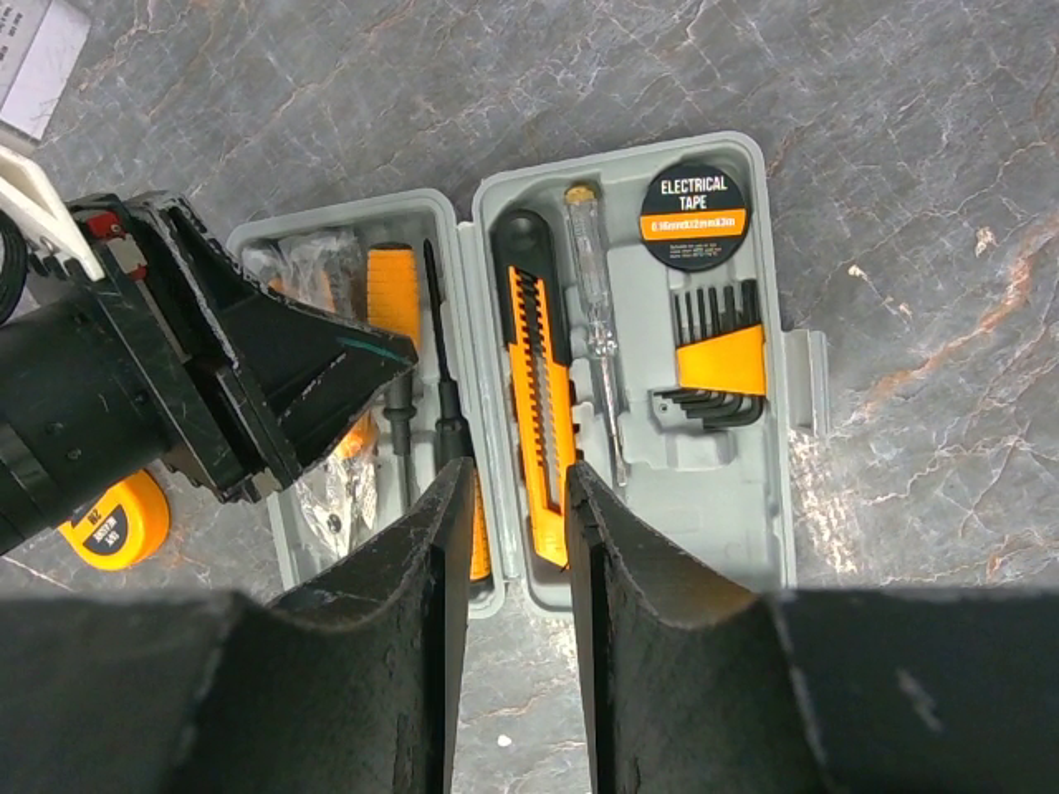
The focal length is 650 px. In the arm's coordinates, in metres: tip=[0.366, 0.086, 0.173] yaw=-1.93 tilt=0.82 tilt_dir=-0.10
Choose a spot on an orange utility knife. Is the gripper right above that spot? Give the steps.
Orange utility knife: at (523, 252)
Spot straight below the gripper: (605, 406)
Offset right in the image ≈ -0.034 m
Offset up in the image ≈ 0.068 m
Image right, in the arm's axes = (cos(yaw), sin(yaw)) = (cos(-1.93), sin(-1.93)) = (-0.352, -0.936)
Image up, in the arm's axes = (-sin(yaw), cos(yaw)) = (0.936, -0.352)
Move = offset right × image right + offset up × image up = -0.034 × (-0.352, -0.936) + 0.068 × (0.936, -0.352) = (0.076, 0.008) m
New position = tip + move = (0.366, 0.086) + (0.076, 0.008) = (0.442, 0.094) m
Distance to move = √(0.076² + 0.008²) = 0.076 m
Lined up (within 0.02 m)? 0.076 ≥ 0.02, so no
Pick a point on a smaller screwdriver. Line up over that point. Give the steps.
Smaller screwdriver: at (447, 445)
Spot straight below the gripper: (605, 406)
Offset right in the image ≈ -0.073 m
Offset up in the image ≈ -0.019 m
Image right, in the arm's axes = (cos(yaw), sin(yaw)) = (cos(-1.93), sin(-1.93)) = (-0.352, -0.936)
Image up, in the arm's axes = (-sin(yaw), cos(yaw)) = (0.936, -0.352)
Move = offset right × image right + offset up × image up = -0.073 × (-0.352, -0.936) + (-0.019) × (0.936, -0.352) = (0.008, 0.075) m
New position = tip + move = (0.366, 0.086) + (0.008, 0.075) = (0.374, 0.161) m
Distance to move = √(0.008² + 0.075²) = 0.075 m
Lined up already (within 0.02 m)? 0.075 ≥ 0.02, so no
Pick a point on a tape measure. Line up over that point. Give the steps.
Tape measure: at (123, 528)
Spot straight below the gripper: (605, 406)
Offset right in the image ≈ -0.271 m
Offset up in the image ≈ -0.073 m
Image right, in the arm's axes = (cos(yaw), sin(yaw)) = (cos(-1.93), sin(-1.93)) = (-0.352, -0.936)
Image up, in the arm's axes = (-sin(yaw), cos(yaw)) = (0.936, -0.352)
Move = offset right × image right + offset up × image up = -0.271 × (-0.352, -0.936) + (-0.073) × (0.936, -0.352) = (0.027, 0.279) m
New position = tip + move = (0.366, 0.086) + (0.027, 0.279) = (0.393, 0.365) m
Distance to move = √(0.027² + 0.279²) = 0.280 m
Lined up already (within 0.02 m)? 0.280 ≥ 0.02, so no
